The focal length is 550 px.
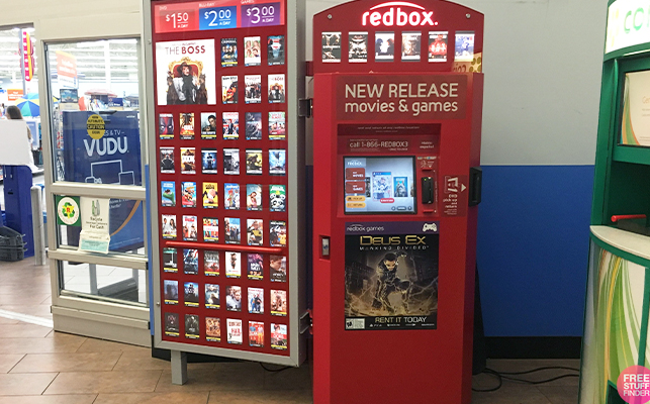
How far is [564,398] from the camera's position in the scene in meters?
3.21

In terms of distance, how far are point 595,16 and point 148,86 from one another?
9.09 feet

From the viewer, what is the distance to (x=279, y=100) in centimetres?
290

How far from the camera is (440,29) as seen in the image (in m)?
2.79

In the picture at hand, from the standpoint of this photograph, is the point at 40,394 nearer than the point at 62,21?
Yes

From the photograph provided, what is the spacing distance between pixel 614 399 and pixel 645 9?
5.39 feet

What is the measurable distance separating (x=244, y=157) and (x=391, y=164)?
0.81 m

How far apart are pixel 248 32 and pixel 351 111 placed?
28.2 inches

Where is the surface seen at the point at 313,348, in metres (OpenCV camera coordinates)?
(-0.06, 0.81, 3.02)

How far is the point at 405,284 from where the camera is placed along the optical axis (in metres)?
2.86

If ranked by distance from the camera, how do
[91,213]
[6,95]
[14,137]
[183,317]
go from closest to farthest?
[183,317]
[91,213]
[14,137]
[6,95]

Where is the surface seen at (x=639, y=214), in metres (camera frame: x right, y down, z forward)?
(1.51, 0.06, 2.64)

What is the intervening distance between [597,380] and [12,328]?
157 inches

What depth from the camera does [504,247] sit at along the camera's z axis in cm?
366

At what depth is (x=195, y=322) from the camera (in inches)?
127

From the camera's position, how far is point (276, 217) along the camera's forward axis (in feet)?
9.89

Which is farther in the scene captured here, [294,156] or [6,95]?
[6,95]

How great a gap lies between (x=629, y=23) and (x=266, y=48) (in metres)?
1.69

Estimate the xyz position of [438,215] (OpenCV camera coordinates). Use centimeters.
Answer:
(58, 7, 280)

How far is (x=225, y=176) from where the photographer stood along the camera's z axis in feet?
9.98

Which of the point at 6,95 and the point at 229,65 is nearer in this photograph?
the point at 229,65

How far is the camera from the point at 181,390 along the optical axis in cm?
326

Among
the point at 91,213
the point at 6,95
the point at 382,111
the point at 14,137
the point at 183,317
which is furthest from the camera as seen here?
the point at 6,95
